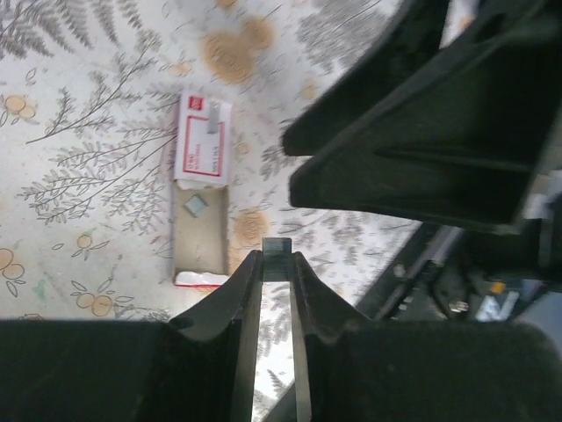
> Could you tell me how far apart the spot at pixel (418, 171) and the spot at pixel (106, 21) really are? A rough figure will do. Use a full sentence.
The distance from the spot at pixel (418, 171) to the spot at pixel (106, 21) is 24 cm.
> i need the depth for the spot at pixel (378, 206)
A rough figure will do. Use a full sentence.
Along the camera's viewing axis, the spot at pixel (378, 206) is 13 cm out.
> Please tell me the depth of the spot at pixel (234, 133) as seen from the camera. A rough figure will do. Use a full sentence.
The estimated depth of the spot at pixel (234, 133) from the camera is 27 cm.
